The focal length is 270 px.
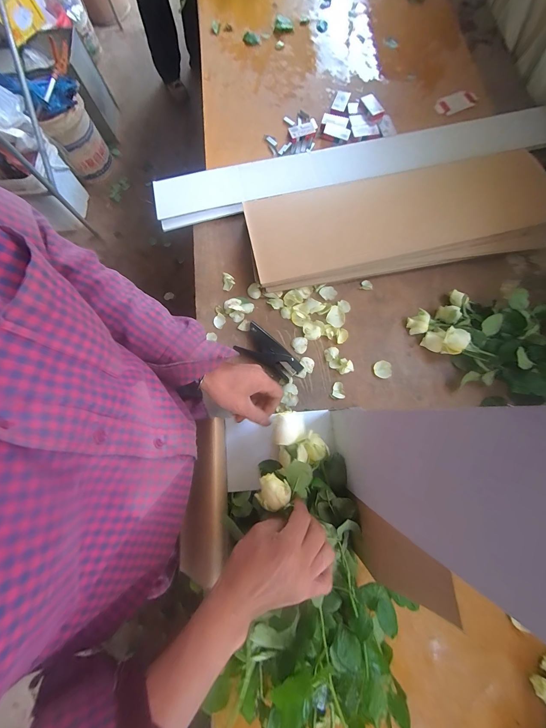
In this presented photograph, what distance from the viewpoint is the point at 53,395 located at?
18.6cm

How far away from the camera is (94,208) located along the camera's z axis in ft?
4.679

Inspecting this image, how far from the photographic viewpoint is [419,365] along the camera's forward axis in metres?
0.596

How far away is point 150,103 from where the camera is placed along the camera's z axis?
1544 mm

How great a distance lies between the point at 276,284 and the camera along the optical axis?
58.2 centimetres

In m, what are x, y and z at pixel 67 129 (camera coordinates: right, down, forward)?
(-0.939, -1.070, 1.189)

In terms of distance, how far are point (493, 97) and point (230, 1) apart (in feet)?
2.778

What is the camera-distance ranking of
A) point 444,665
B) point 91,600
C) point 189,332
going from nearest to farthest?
point 91,600 → point 189,332 → point 444,665

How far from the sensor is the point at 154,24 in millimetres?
1277

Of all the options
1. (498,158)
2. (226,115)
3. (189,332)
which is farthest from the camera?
(226,115)

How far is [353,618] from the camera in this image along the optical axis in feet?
1.339

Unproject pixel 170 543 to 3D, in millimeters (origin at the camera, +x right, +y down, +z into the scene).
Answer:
(-125, 217, 336)

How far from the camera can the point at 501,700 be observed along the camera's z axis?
472mm

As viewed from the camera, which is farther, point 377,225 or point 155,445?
point 377,225

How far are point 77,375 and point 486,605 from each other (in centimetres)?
71.9

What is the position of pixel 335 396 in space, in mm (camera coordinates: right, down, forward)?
(129, 66, 572)

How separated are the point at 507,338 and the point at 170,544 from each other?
671mm

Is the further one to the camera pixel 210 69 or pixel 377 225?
pixel 210 69

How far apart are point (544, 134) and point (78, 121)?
175.8 cm

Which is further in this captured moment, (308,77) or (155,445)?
(308,77)

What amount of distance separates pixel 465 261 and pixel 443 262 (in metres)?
0.066

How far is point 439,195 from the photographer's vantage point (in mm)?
608

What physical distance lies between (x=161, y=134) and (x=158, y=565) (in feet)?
6.771
